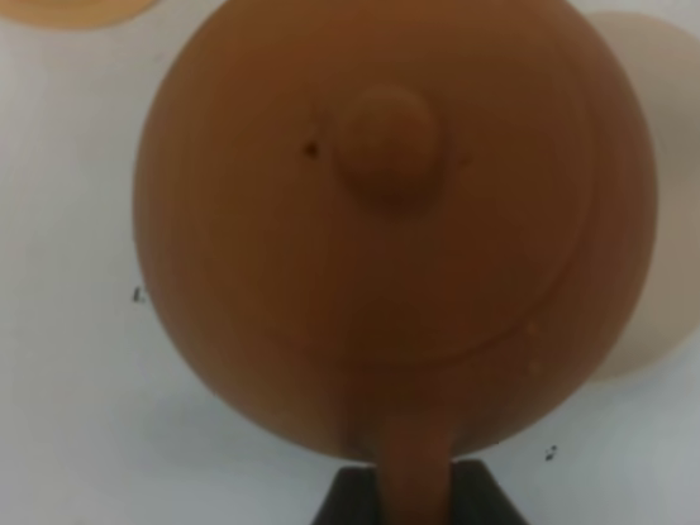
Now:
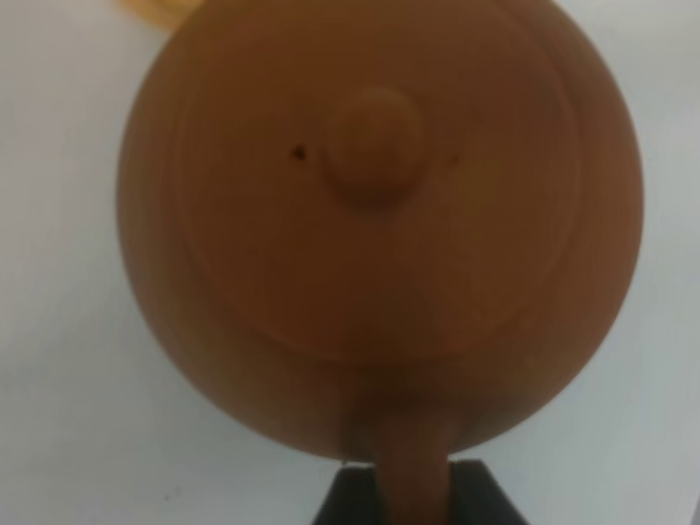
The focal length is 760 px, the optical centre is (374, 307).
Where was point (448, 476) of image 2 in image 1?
on the gripper
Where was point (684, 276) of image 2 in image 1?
out of view
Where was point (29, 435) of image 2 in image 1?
[243, 423]
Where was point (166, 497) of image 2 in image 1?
hidden
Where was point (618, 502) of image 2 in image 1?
out of view
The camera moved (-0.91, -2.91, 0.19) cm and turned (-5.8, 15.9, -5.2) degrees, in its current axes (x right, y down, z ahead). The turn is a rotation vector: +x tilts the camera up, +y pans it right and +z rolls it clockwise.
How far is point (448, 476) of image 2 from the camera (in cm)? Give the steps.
In image 1: it moves with the camera, so can't triangulate
Depth by eye ≈ 10.7 cm
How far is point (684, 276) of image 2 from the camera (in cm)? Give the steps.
In image 1: out of view, so can't triangulate
Depth by eye ≈ 32.7 cm
